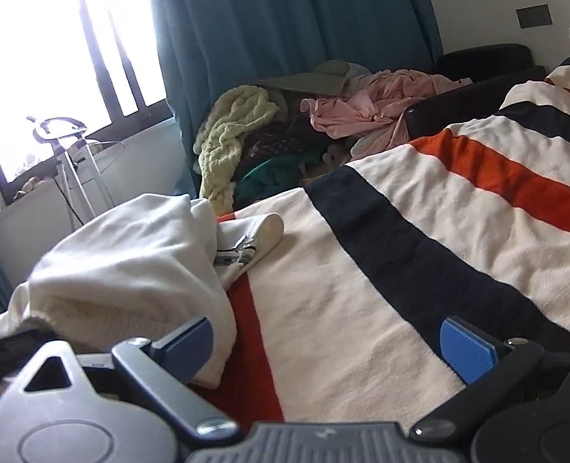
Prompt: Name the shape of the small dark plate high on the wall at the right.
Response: Rectangular

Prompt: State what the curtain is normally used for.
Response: It is used to cover a window to block light and give privacy.

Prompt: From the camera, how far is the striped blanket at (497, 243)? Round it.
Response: approx. 33 cm

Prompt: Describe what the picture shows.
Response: A white garment lies on a striped blanket in front of a gripper, with a heap of clothes, a curtain and a bright window behind.

